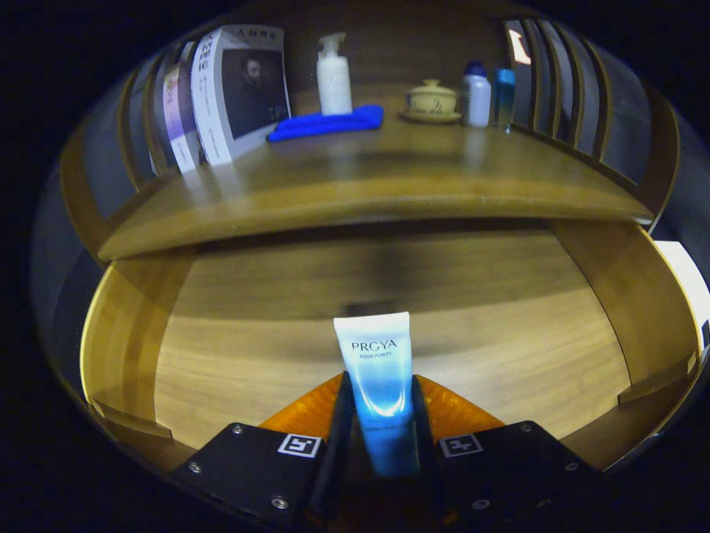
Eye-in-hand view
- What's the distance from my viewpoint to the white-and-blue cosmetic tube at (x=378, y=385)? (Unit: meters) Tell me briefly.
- Approximately 0.118 m.
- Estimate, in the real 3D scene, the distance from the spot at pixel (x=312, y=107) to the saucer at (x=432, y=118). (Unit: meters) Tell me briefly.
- It's about 0.217 m.
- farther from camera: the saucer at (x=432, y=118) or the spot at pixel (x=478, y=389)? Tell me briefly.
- The saucer at (x=432, y=118), by depth.
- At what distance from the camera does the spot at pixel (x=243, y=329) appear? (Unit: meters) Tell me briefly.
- It's 0.195 m away.
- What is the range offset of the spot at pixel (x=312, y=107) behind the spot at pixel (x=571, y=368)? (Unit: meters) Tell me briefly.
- Looks like 0.208 m.
